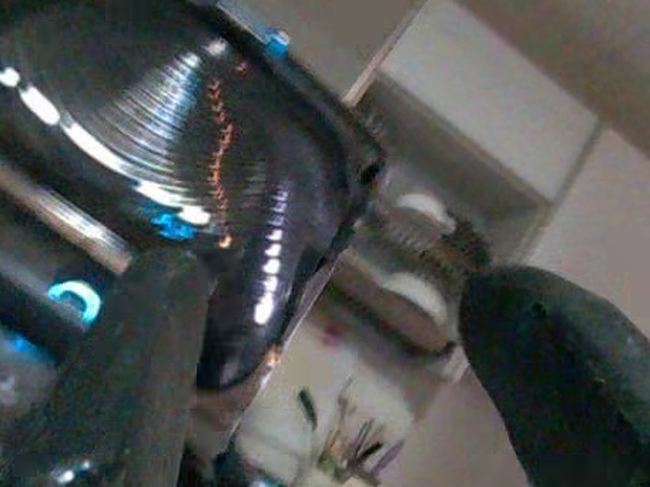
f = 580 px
- Quick one: depth of the raised lid @ (130, 150)?
Options: 96.0 inches | 204.1 inches | 21.3 inches | 45.2 inches
- 21.3 inches
- Need the closer of the spot at (104, 358) and the spot at (50, 201) to the camera.
Options: the spot at (50, 201) | the spot at (104, 358)
- the spot at (104, 358)
- how far away is the spot at (183, 275) from the camera in this shot
Options: 2.4 inches | 3.4 inches
- 3.4 inches
- Say the depth of the spot at (533, 349).
Options: 6.0 inches | 0.9 inches | 3.2 inches | 1.7 inches
- 3.2 inches
- The spot at (22, 101) — depth?
Options: 4.2 inches | 19.8 inches | 11.8 inches | 7.1 inches
- 19.8 inches
- Give me the range from the camera to the spot at (649, 436).
Options: 2.4 inches | 1.3 inches
- 2.4 inches
- How far is the spot at (163, 160) from where the picture was taken?
Options: 54.5 inches | 21.8 inches | 34.5 inches
- 21.8 inches
